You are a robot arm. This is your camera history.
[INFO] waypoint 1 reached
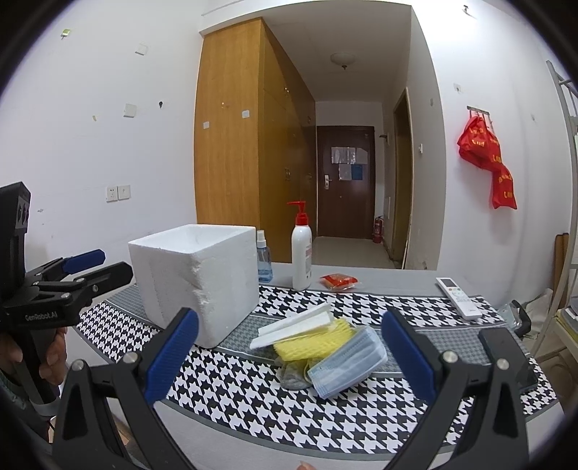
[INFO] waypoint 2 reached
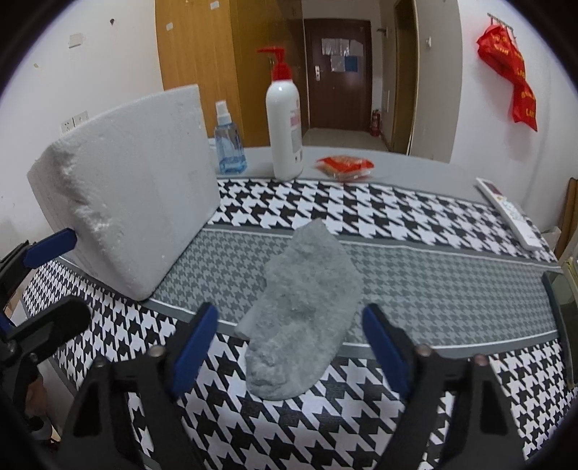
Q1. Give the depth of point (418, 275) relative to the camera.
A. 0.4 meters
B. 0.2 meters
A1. B. 0.2 meters

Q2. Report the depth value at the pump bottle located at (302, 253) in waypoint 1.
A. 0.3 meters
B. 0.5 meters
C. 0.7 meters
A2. B. 0.5 meters

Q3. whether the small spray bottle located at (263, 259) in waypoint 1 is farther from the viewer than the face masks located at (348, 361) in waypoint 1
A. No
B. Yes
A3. B. Yes

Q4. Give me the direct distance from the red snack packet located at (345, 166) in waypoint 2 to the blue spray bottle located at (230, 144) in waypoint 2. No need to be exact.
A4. 0.2 meters.

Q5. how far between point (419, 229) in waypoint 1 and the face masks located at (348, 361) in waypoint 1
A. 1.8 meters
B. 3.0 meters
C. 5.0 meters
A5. A. 1.8 meters

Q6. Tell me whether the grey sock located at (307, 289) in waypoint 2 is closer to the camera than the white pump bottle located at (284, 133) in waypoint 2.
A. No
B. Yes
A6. B. Yes

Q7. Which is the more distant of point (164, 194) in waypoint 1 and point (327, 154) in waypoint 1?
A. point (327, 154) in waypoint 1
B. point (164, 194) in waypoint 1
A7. A. point (327, 154) in waypoint 1

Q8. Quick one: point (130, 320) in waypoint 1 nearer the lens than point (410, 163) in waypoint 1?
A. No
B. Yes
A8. B. Yes

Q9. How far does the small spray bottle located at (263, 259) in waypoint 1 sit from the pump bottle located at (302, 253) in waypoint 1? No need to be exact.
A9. 0.1 meters.

